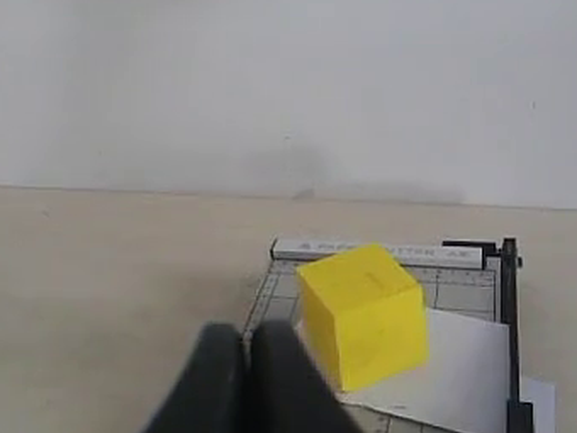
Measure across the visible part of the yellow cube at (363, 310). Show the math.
Physical span: about 8.6 cm
Edges: (345, 251), (384, 378)
Apparent span = sqrt((384 - 345)^2 + (378 - 251)^2) = 133 px
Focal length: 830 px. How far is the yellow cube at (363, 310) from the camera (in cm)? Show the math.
Depth = focal length * physical span / apparent span = 830 * 8.6 / 133 = 53.7 cm
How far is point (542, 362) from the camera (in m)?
0.594
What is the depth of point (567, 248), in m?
0.715
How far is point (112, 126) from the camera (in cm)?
87.9
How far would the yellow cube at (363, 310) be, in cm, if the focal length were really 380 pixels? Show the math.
Depth = focal length * physical span / apparent span = 380 * 8.6 / 133 = 24.6 cm
